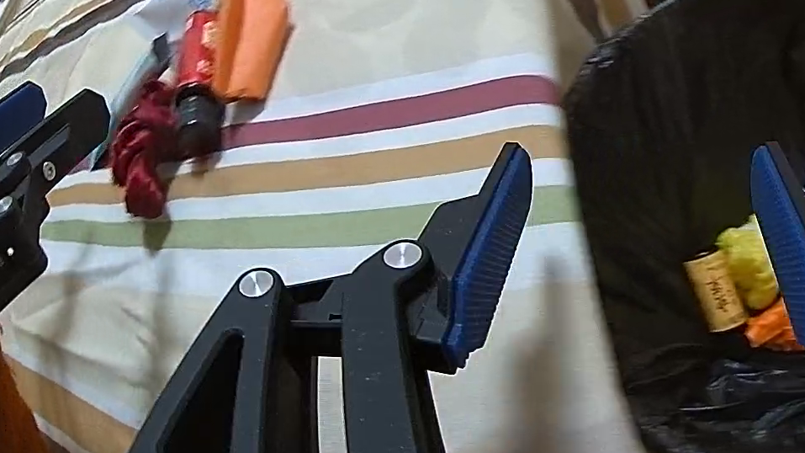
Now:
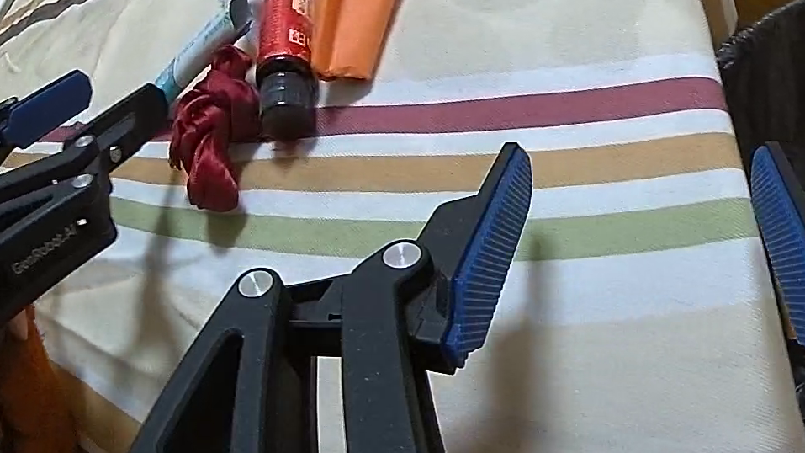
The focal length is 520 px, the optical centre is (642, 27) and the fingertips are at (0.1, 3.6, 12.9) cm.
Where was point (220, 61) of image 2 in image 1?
[148, 92]
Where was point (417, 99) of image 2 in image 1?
[299, 113]
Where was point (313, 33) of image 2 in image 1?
[216, 62]
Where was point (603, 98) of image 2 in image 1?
[442, 99]
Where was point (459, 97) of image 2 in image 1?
[331, 108]
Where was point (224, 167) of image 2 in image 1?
[150, 181]
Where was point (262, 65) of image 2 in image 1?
[178, 93]
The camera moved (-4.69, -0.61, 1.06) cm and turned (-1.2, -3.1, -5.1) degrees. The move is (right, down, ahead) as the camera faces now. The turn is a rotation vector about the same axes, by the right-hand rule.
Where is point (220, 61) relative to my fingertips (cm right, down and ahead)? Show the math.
Match in image 1: (148, 92)
Lens distortion: noticeable, but triangulation still works here
Corrected for the turn = (148, 92) rotated by (1.2, 3.1, 5.1) degrees = (197, 37)
Shift in y = 37 - 61 = -24 px
Pixels from centre = 37 - 27 = 10 px
Depth = (focal length * move down - pixels from centre * move ahead) / shift = (520 * (-0.61) - 10 * 1.06) / (-24) = (-317.2 - 10.6) / (-24) = -327.8 / (-24) = 13.7 cm
Right of the camera ≈ -14.8 cm
Down from the camera ≈ 1.2 cm
Offset = (right, down, depth) - fingertips = (-14.8, 1.2, 13.7) - (0.1, 3.6, 12.9) = (-14.9, -2.4, 0.8) cm
Would the fingertips close on that exact spot? no
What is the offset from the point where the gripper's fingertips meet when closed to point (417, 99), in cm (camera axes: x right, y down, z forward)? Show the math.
Match in image 1: (299, 113)
Lens distortion: too large to triangulate
Depth ≈ 15.4 cm
Right of the camera ≈ -7.2 cm
Down from the camera ≈ 2.3 cm
Offset = (right, down, depth) - fingertips = (-7.2, 2.3, 15.4) - (0.1, 3.6, 12.9) = (-7.3, -1.3, 2.5) cm
Would the fingertips close on that exact spot? no
